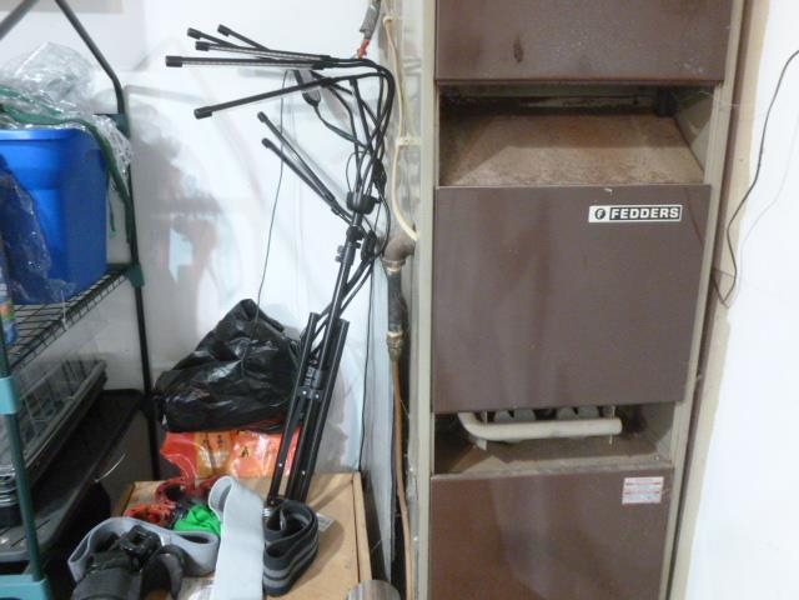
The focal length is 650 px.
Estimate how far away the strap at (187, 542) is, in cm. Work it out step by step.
Edge pixels: (71, 554), (219, 548)
Actual size ≈ 23.3 cm
Apparent size = √((219 - 71)² + (554 - 548)²) = 148 px
Depth = focal length · actual size / apparent size = 650 · 23.3 / 148 = 102.3 cm
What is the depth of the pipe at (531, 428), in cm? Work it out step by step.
Edge pixels: (462, 426), (621, 431)
Actual size ≈ 28.2 cm
Apparent size = √((621 - 462)² + (431 - 426)²) = 159 px
Depth = focal length · actual size / apparent size = 650 · 28.2 / 159 = 115.3 cm
